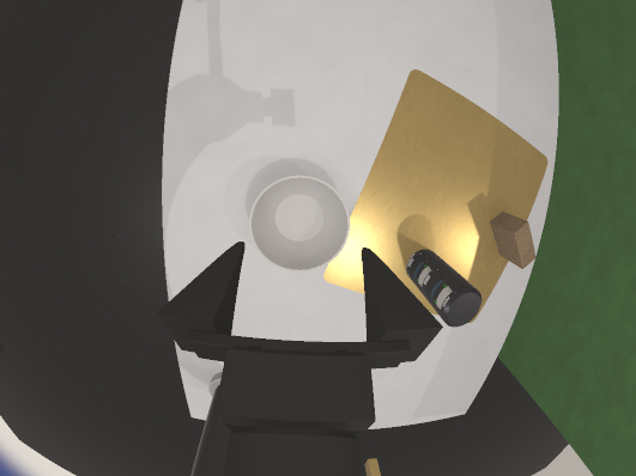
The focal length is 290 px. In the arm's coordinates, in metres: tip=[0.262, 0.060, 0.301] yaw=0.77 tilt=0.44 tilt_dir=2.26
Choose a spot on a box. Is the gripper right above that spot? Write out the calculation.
Box: at (513, 239)
Where the gripper would land: (300, 189)
Gap right in the picture ≈ 0.311 m
Gap up in the picture ≈ -0.050 m
Picture right, in the arm's axes = (cos(yaw), sin(yaw)) = (cos(0.77), sin(0.77)) = (0.718, 0.696)
Picture up, in the arm's axes = (-sin(yaw), cos(yaw)) = (-0.696, 0.718)
Move = gap right · picture right + gap up · picture up = 0.311 · (0.718, 0.696) + (-0.050) · (-0.696, 0.718) = (0.258, 0.181) m
New position = tip + move = (0.262, 0.060) + (0.258, 0.181) = (0.520, 0.241) m
Length of the move = √(0.258² + 0.181²) = 0.315 m
Lined up (within 0.02 m)? 0.315 ≥ 0.02, so no
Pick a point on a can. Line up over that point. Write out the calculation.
Can: at (443, 288)
Where the gripper would land: (300, 189)
Gap right in the picture ≈ 0.166 m
Gap up in the picture ≈ -0.090 m
Picture right, in the arm's axes = (cos(yaw), sin(yaw)) = (cos(0.77), sin(0.77)) = (0.718, 0.696)
Picture up, in the arm's axes = (-sin(yaw), cos(yaw)) = (-0.696, 0.718)
Move = gap right · picture right + gap up · picture up = 0.166 · (0.718, 0.696) + (-0.090) · (-0.696, 0.718) = (0.182, 0.051) m
New position = tip + move = (0.262, 0.060) + (0.182, 0.051) = (0.444, 0.111) m
Length of the move = √(0.182² + 0.051²) = 0.189 m
Already lined up (within 0.02 m)? 0.189 ≥ 0.02, so no
